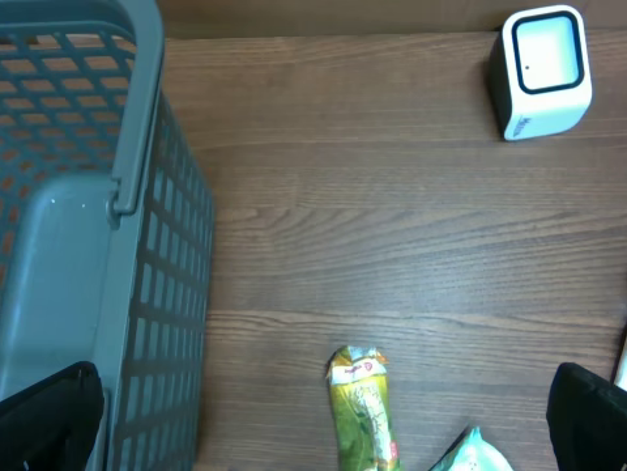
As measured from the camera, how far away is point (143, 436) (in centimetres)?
28.4

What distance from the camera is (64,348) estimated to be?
483 millimetres

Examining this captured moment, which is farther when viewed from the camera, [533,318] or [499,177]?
[499,177]

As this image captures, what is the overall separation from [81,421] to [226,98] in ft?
1.776

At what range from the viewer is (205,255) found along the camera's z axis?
0.455 metres

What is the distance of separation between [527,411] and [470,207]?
228 mm

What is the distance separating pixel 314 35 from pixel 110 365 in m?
0.523

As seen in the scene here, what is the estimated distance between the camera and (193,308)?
0.415m

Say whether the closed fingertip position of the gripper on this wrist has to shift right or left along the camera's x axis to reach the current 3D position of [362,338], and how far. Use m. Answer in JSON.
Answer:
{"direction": "right", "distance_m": 0.054}

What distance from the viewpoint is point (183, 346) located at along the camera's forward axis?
1.248 ft

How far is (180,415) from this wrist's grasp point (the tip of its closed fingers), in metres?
0.333

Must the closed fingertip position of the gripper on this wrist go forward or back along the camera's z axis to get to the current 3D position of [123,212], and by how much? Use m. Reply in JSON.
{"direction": "forward", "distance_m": 0.133}

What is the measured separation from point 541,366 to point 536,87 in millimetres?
305

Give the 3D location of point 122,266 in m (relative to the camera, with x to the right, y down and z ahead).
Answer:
(-0.100, 0.016, 0.223)

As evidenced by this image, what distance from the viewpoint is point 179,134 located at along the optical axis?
1.177ft

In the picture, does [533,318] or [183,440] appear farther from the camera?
[533,318]

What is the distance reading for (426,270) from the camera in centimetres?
48.4

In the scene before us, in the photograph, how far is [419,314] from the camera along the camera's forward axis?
1.541 ft

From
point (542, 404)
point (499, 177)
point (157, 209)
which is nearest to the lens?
point (157, 209)

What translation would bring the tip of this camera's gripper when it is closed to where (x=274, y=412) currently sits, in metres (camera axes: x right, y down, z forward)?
(-0.042, 0.156, 0.359)

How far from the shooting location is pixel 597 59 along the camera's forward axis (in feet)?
1.779

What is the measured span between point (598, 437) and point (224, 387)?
1.441 feet

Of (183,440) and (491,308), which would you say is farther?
(491,308)

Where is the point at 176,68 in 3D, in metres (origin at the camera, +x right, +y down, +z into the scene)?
(-0.191, -0.234, 0.596)

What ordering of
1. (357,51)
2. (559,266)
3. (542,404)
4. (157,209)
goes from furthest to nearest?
(357,51) > (559,266) > (542,404) > (157,209)

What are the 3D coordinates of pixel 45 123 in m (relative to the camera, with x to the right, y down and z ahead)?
(-0.273, -0.114, 0.432)

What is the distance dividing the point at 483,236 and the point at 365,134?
0.192m
